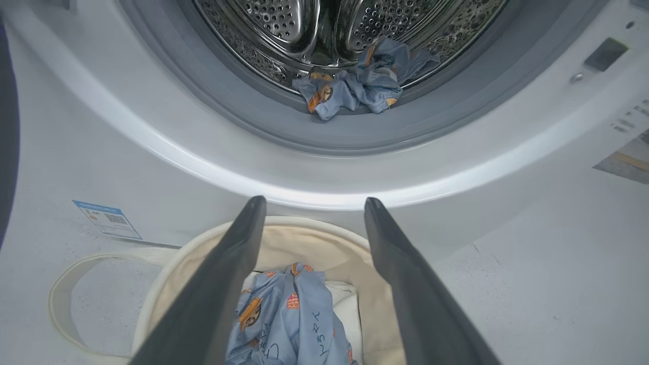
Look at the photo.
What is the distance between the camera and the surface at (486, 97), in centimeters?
About 21.3 centimeters.
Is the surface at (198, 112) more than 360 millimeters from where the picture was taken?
no
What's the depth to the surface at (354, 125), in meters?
Around 0.276 meters.
